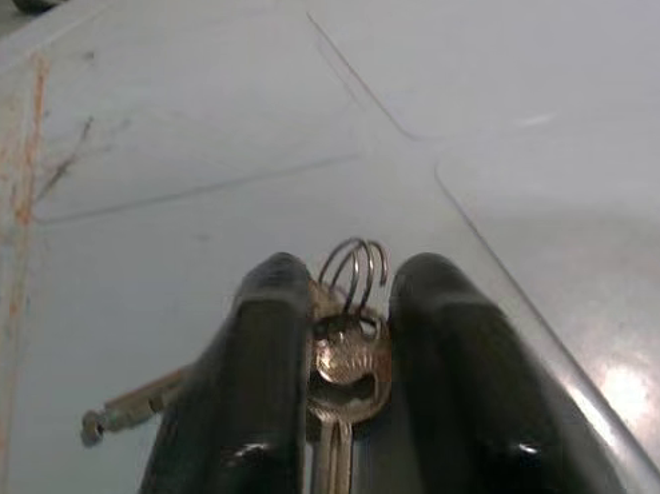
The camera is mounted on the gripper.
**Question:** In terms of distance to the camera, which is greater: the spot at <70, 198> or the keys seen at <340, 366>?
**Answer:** spot at <70, 198>

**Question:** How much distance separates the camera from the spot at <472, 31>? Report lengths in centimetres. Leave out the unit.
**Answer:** 19.5

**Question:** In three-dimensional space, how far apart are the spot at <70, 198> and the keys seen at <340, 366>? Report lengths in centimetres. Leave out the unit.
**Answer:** 10.2

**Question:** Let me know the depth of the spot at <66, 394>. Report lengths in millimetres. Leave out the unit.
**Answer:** 108

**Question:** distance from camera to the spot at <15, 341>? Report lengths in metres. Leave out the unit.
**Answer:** 0.119

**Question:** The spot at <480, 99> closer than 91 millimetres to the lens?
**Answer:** Nope.

